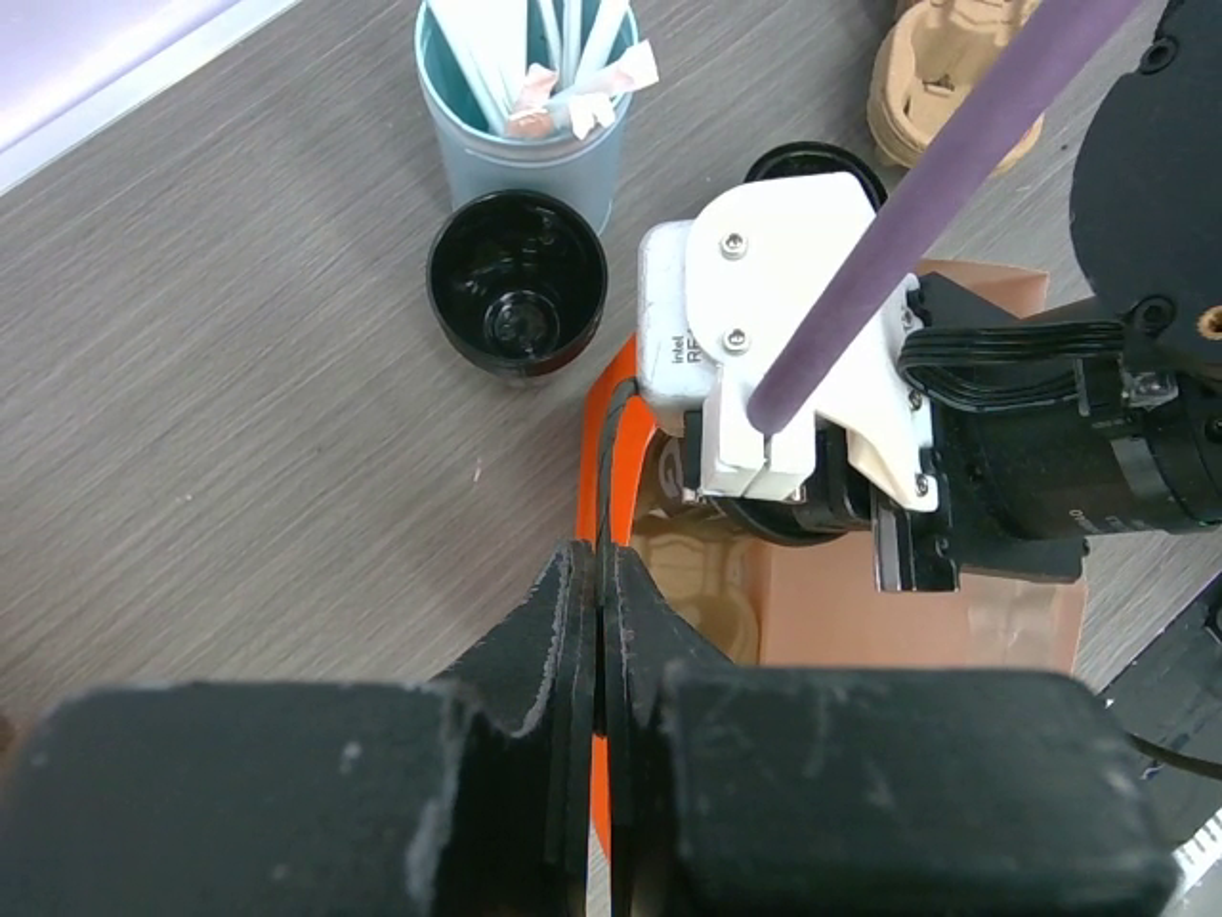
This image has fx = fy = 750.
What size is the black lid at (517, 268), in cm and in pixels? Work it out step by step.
Actual span ≈ 9.2 cm
Edges: (517, 190), (517, 377)
Span in the image = 377 - 190 = 187 px
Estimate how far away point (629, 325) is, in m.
0.497
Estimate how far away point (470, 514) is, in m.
0.474
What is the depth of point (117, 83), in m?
0.488
